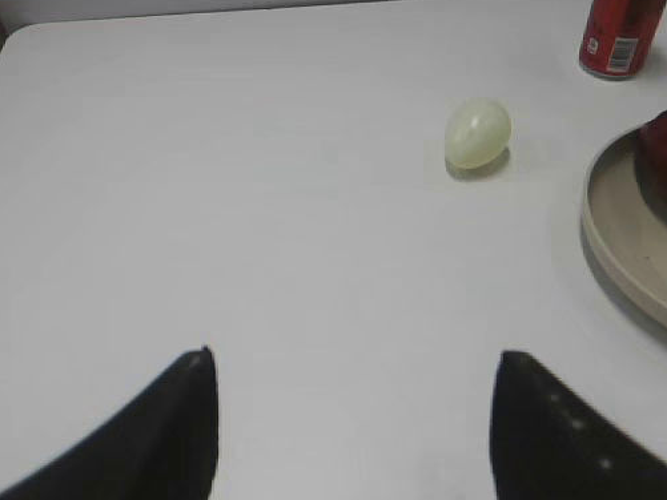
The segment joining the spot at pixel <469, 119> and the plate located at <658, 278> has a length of 15.6 cm.
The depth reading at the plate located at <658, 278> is 39.1 cm.
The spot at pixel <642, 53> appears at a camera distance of 52.6 cm.
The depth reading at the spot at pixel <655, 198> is 43.0 cm.
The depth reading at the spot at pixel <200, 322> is 39.5 cm.
